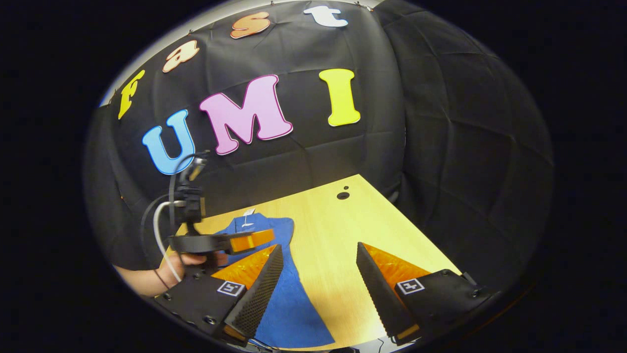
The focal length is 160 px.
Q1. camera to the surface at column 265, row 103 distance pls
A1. 55.3 centimetres.

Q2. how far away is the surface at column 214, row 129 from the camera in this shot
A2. 55.1 centimetres.

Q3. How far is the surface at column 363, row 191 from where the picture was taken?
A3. 66.0 centimetres.

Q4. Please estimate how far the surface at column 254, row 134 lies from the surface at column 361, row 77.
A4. 55.7 centimetres.

